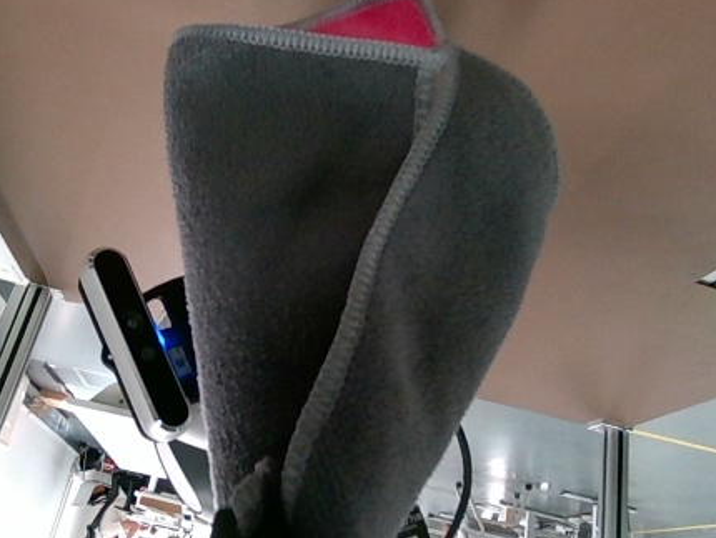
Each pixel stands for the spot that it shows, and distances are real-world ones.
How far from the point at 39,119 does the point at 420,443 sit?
68.8 centimetres

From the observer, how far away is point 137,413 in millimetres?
310

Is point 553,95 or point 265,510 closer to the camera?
point 265,510

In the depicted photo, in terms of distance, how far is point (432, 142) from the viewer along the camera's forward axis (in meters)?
0.180

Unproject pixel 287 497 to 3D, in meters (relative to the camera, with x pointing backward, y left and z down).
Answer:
(-0.156, 0.018, 0.057)

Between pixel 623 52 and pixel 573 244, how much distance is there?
277 millimetres

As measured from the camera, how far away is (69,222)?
0.919 meters

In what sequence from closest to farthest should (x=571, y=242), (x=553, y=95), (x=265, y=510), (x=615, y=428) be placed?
(x=265, y=510) → (x=553, y=95) → (x=571, y=242) → (x=615, y=428)

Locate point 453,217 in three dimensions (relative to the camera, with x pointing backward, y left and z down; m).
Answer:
(-0.181, -0.026, -0.014)

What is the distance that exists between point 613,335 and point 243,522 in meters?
0.894

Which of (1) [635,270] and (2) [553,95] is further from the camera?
(1) [635,270]

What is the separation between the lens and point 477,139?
0.181m

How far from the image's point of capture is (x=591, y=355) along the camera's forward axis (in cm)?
102.0

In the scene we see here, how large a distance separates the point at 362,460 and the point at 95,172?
28.57 inches

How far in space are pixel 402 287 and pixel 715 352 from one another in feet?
2.991

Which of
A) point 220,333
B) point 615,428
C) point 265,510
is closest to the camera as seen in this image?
point 265,510

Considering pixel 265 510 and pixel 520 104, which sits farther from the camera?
pixel 520 104

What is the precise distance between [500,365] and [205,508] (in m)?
0.854

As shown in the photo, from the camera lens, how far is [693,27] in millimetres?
496

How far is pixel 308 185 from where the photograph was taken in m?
0.189

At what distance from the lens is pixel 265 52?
186mm

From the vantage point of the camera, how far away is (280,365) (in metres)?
0.175

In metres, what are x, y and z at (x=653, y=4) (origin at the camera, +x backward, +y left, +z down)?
(-0.484, -0.205, -0.184)
